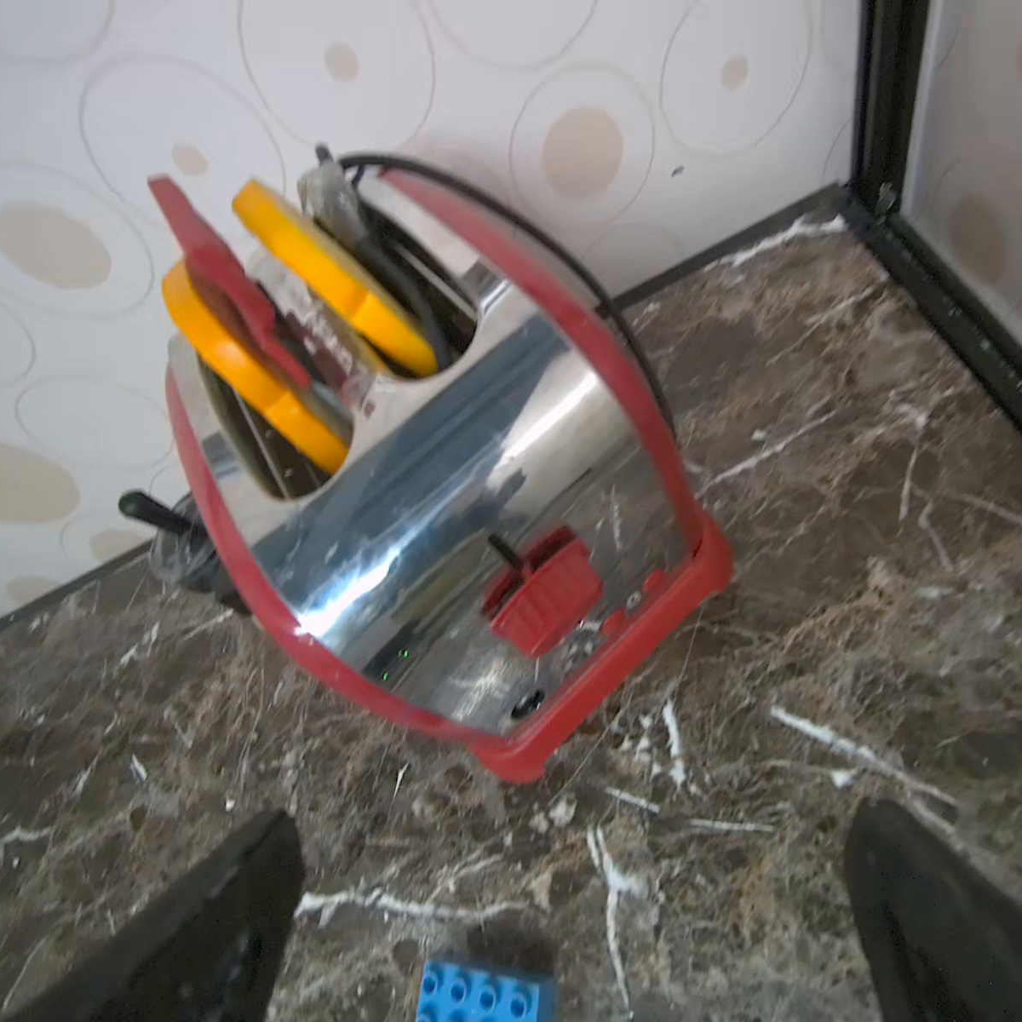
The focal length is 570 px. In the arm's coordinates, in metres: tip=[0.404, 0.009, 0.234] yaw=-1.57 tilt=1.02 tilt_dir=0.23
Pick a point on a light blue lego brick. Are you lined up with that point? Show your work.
Light blue lego brick: at (463, 981)
Spot straight below the gripper: (737, 853)
Gap right in the picture ≈ -0.134 m
Gap up in the picture ≈ -0.053 m
Picture right, in the arm's axes = (cos(yaw), sin(yaw)) = (cos(-1.57), sin(-1.57)) = (0.001, -1.000)
Picture up, in the arm's axes = (-sin(yaw), cos(yaw)) = (1.000, 0.001)
Move = gap right * picture right + gap up * picture up = -0.134 * (0.001, -1.000) + (-0.053) * (1.000, 0.001) = (-0.053, 0.134) m
Target = tip + move = (0.404, 0.009) + (-0.053, 0.134) = (0.351, 0.143) m
Distance to move = sqrt((-0.053)^2 + 0.134^2) = 0.144 m
Lined up (within 0.02 m)? 0.144 >= 0.02, so no
